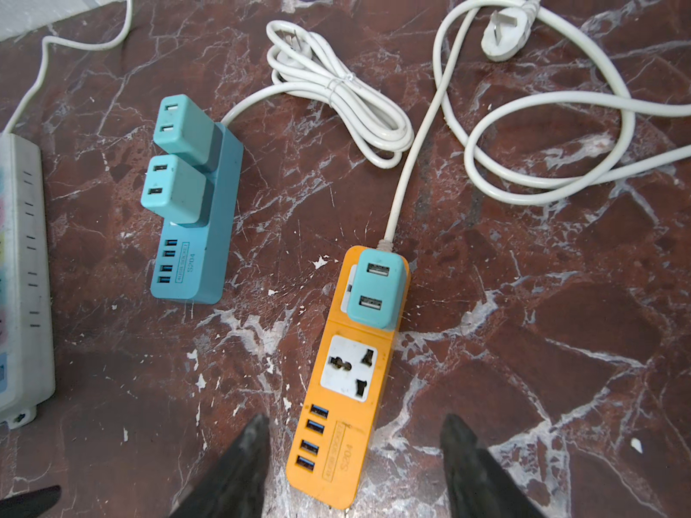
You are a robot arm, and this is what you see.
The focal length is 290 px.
| the orange power strip at (347, 382) distance to camera | 200 millimeters |
| camera range to pixel (479, 368) | 210 millimeters |
| sensor-to-pixel (272, 39) distance | 279 millimeters |
| the blue power strip at (205, 259) z distance from camera | 255 millimeters |
| pixel (184, 177) z-depth | 231 millimeters |
| d_depth(pixel (125, 457), pixel (508, 388)) | 57 millimeters |
| pixel (276, 149) range from camera | 299 millimeters |
| pixel (148, 422) depth value | 262 millimeters |
